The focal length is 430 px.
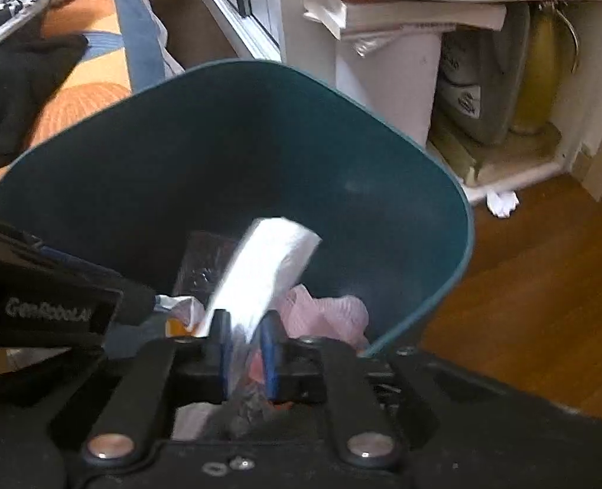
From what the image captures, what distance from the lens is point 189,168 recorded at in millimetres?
328

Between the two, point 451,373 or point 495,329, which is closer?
point 451,373

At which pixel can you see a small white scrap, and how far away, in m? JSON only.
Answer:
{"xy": [503, 202], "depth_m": 0.789}

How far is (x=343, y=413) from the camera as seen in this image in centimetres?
6.9

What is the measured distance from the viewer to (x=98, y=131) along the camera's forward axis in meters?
0.262

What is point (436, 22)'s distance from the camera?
1.813ft

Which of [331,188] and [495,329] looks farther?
[495,329]

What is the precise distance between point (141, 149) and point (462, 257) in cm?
22.4

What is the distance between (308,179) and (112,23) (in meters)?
0.360

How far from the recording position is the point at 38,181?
0.245 metres

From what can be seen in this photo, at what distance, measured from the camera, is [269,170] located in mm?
350

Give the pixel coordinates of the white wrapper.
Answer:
(264, 276)

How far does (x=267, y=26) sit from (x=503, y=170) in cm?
66.4

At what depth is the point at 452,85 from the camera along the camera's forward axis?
742mm

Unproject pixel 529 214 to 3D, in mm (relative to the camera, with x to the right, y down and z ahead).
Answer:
(451, -52, 783)

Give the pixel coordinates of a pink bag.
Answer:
(324, 310)

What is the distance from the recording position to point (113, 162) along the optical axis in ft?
0.929

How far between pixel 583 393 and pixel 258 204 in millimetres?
592

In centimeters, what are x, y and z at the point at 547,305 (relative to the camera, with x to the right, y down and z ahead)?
(42.2, 10.8, 66.5)

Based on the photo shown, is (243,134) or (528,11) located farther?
(528,11)
